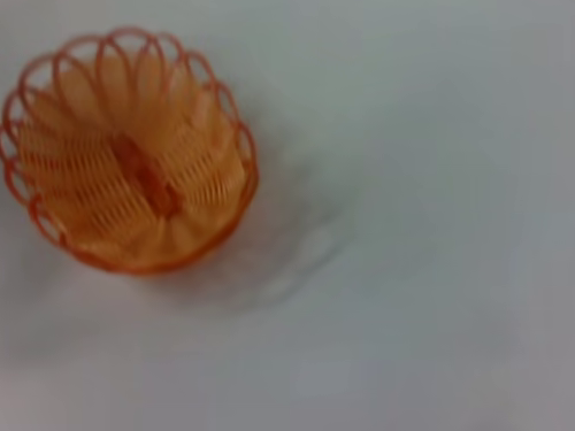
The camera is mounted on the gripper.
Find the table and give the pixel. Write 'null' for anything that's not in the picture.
(439, 262)

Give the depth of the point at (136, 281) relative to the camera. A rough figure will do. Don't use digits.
Thirty-eight centimetres.

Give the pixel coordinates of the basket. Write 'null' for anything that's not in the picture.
(127, 148)

